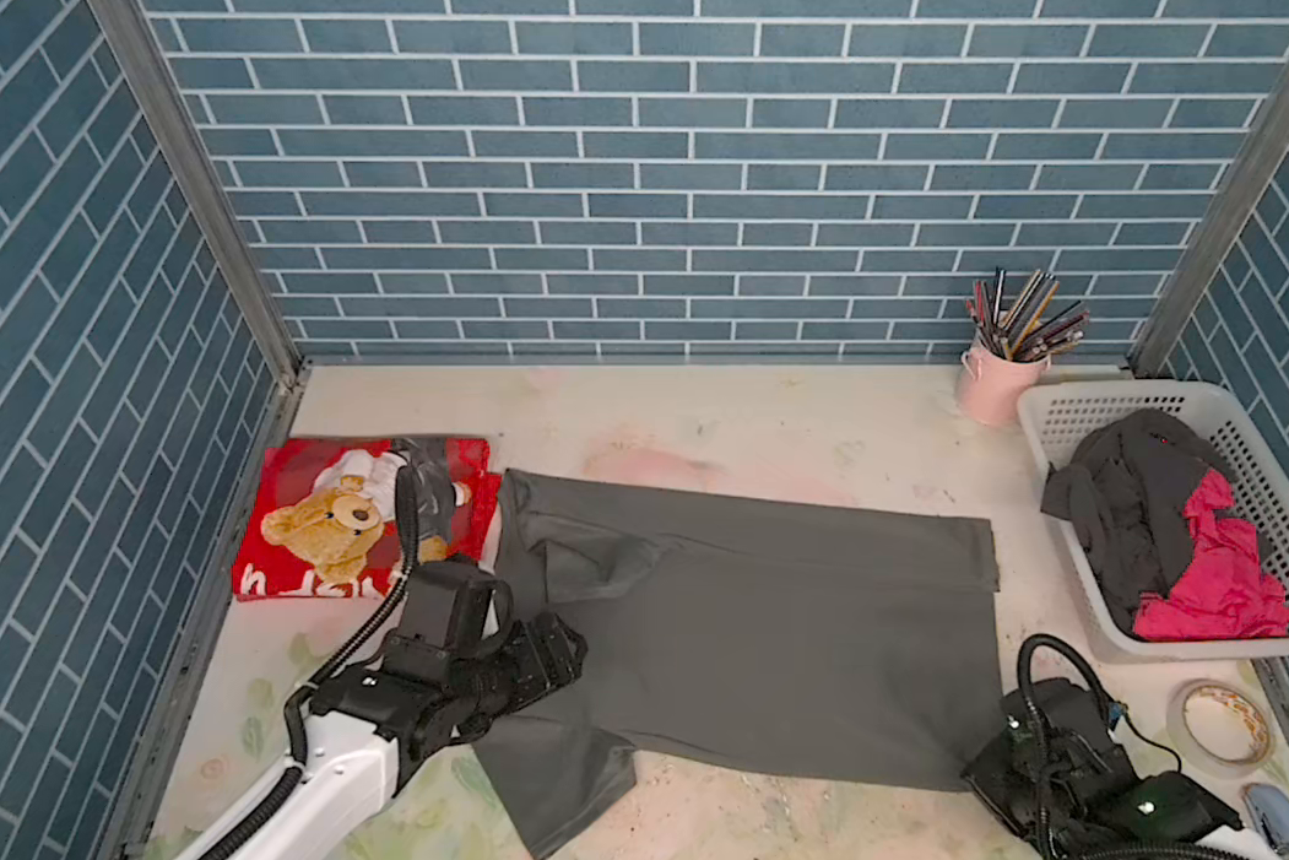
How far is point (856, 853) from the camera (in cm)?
83.7
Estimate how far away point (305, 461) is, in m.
1.050
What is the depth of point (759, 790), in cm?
86.9
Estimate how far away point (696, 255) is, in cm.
114.2
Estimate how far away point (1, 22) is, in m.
0.746
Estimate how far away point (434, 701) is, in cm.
62.4
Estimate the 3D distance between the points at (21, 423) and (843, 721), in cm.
79.8
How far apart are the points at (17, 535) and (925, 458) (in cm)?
95.1
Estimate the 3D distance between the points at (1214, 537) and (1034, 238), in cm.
41.0
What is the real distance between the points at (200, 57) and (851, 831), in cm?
101.4
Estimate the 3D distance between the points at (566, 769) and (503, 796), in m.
0.063
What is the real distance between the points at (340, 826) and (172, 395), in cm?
64.9
